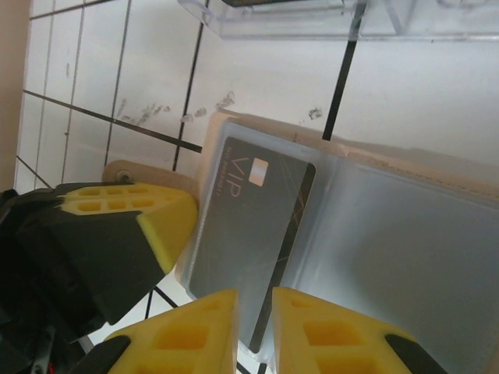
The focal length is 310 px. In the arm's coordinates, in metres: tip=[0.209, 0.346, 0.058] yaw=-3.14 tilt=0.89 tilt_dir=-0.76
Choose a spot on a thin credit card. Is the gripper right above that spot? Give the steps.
Thin credit card: at (262, 187)
Going straight down, the gripper lands at: (317, 284)
Offset right in the image ≈ -0.022 m
Offset up in the image ≈ 0.039 m
Image right, in the arm's axes = (cos(yaw), sin(yaw)) = (cos(-3.14), sin(-3.14)) = (-1.000, -0.002)
Image up, in the arm's axes = (-sin(yaw), cos(yaw)) = (0.002, -1.000)
Move = offset right × image right + offset up × image up = -0.022 × (-1.000, -0.002) + 0.039 × (0.002, -1.000) = (0.022, -0.039) m
New position = tip + move = (0.209, 0.346) + (0.022, -0.039) = (0.231, 0.307) m
Length of the move = √(0.022² + (-0.039)²) = 0.045 m
Lined up (within 0.02 m)? 0.045 ≥ 0.02, so no
